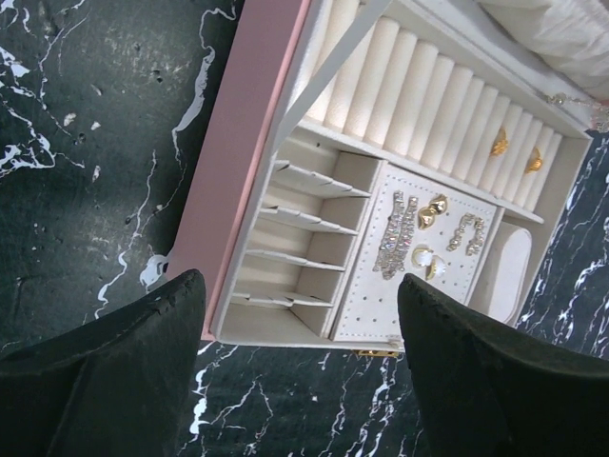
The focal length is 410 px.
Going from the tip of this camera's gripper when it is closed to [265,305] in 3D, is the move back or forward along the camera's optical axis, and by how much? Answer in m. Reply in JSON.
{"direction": "forward", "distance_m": 0.067}

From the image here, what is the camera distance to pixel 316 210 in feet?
0.764

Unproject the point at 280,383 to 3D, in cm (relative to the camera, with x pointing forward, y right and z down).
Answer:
(31.5, -1.9, 11.9)

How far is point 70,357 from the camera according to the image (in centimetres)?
7.3

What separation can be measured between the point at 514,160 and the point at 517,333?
209mm

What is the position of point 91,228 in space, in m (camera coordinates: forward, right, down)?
(0.220, -0.114, 0.000)

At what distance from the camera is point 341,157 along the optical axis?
227 mm

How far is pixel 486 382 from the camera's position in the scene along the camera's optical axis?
2.98 inches

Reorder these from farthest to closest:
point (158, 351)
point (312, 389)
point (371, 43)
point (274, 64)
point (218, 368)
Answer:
point (312, 389)
point (218, 368)
point (371, 43)
point (274, 64)
point (158, 351)

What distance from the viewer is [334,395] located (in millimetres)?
348

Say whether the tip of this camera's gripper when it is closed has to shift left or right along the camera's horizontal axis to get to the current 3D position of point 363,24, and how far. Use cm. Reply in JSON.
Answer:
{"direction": "right", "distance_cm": 2.0}

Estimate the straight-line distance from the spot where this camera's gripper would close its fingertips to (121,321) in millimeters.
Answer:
68

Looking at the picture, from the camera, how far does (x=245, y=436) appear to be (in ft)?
1.030

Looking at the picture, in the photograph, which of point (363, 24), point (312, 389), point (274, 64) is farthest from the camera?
point (312, 389)

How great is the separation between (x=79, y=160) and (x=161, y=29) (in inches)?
3.10

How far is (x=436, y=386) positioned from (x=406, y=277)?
4.2 cm

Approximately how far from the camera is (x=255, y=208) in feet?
0.551

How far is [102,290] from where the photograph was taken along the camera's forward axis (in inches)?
9.13

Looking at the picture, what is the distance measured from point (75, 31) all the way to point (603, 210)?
1.808 ft

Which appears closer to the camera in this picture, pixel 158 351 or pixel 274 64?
pixel 158 351

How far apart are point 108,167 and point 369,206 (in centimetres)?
13.8

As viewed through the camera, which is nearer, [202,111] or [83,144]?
[83,144]

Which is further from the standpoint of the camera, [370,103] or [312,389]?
[312,389]

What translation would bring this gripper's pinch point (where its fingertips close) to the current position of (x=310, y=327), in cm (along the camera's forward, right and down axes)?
(6.9, 0.5, 3.4)

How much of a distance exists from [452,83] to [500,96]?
0.041 metres

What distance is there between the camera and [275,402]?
0.318 metres

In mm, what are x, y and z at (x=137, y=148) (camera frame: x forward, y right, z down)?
(220, -89, -43)
